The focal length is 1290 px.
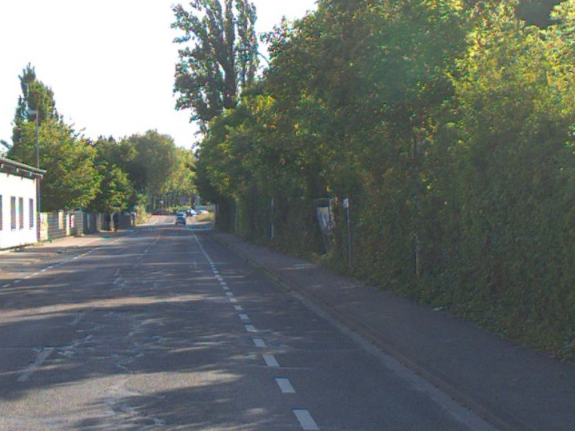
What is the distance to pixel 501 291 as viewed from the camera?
18006 millimetres

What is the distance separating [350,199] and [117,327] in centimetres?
1558

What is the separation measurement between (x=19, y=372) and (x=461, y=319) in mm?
7457

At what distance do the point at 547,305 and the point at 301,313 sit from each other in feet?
16.7

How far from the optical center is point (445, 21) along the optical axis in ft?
70.6

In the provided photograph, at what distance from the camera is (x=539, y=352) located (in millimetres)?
13846

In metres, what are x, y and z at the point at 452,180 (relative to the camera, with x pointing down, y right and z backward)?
(-0.56, 2.72, -21.71)

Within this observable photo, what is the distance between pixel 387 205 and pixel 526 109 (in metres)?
10.6

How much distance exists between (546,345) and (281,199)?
38794mm

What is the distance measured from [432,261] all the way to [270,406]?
42.9 ft

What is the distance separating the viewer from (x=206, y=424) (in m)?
9.30

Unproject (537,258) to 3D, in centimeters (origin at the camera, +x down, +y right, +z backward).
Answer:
(50, 302, -1594)

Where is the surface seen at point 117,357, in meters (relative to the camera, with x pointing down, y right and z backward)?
(1.42, -1.79, -13.50)

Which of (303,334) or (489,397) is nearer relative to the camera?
(489,397)

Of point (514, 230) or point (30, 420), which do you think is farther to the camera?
point (514, 230)

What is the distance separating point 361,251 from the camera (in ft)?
102

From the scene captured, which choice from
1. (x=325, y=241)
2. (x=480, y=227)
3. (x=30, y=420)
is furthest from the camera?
(x=325, y=241)

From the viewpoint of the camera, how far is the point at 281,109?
3471 centimetres

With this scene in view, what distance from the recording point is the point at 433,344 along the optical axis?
48.8 feet

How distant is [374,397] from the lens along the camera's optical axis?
10.9 m

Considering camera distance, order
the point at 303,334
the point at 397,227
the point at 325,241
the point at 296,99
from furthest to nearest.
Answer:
the point at 325,241 → the point at 296,99 → the point at 397,227 → the point at 303,334

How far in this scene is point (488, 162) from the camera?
17.9 metres

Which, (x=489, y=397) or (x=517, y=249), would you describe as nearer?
(x=489, y=397)
